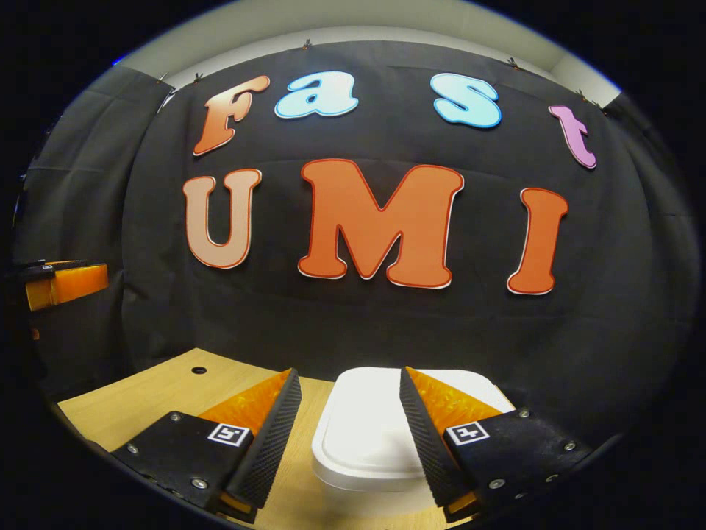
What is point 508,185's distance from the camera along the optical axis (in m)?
0.422

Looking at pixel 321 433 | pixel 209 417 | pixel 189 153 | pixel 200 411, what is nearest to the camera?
pixel 209 417

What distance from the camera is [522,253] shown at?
453mm

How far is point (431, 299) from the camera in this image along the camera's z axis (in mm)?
524

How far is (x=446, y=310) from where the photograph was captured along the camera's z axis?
20.66 inches

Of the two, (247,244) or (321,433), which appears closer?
(321,433)

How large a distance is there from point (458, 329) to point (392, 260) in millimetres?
266

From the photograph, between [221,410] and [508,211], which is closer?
[221,410]

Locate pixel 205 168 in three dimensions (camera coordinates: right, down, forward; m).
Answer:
(-0.428, -0.324, 0.533)

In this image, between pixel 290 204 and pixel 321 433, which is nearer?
pixel 321 433

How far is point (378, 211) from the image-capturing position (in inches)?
19.33

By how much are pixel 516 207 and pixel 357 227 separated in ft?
1.247

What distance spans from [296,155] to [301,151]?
17 millimetres

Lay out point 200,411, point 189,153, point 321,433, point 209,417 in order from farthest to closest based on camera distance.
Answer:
point 189,153, point 200,411, point 321,433, point 209,417

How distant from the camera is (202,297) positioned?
0.647 m

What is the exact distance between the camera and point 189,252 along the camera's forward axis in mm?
611

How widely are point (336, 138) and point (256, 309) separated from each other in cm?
54.9

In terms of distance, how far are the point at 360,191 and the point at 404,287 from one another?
0.264m

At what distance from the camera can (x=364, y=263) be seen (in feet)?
1.733

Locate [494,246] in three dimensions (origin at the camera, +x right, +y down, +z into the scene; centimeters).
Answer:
(32.3, -4.9, 46.5)

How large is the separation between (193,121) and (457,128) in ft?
2.635

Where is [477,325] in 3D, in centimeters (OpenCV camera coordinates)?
(31.9, 17.2, 52.0)

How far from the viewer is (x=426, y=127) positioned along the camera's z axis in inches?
16.70
